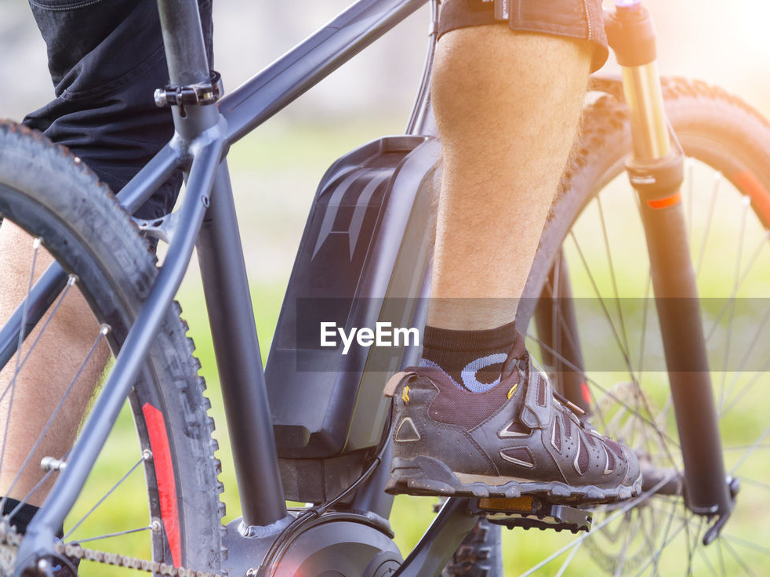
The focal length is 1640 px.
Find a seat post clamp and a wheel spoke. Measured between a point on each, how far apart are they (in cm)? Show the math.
Seat post clamp: at (190, 92), depth ≈ 175.4 cm
Wheel spoke: at (19, 357), depth ≈ 163.6 cm
Offset in the image plane ≈ 32.1 cm
Depth offset = 175.4 - 163.6 = 11.8 cm
Straight-line distance = √(offset in the image plane² + depth offset²) = √(32.1² + 11.8²) = 34.2 cm
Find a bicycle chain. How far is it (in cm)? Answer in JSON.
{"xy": [186, 573], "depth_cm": 170.3}
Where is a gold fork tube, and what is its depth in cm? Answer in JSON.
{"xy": [647, 113], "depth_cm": 210.2}
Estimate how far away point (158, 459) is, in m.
1.76
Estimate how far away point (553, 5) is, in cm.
171.5
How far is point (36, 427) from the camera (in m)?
1.83
